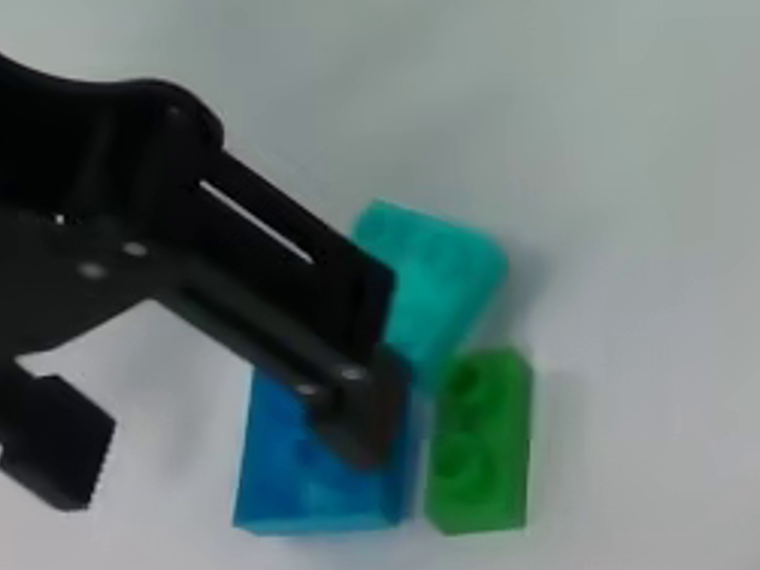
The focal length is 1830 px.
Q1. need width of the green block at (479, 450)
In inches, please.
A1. approx. 0.7 in

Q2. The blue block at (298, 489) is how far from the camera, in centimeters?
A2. approx. 33.5 cm

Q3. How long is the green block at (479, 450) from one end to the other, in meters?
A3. approx. 0.033 m

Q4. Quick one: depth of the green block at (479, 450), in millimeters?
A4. approx. 323 mm

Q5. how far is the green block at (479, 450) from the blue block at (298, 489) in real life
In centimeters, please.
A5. approx. 3.6 cm

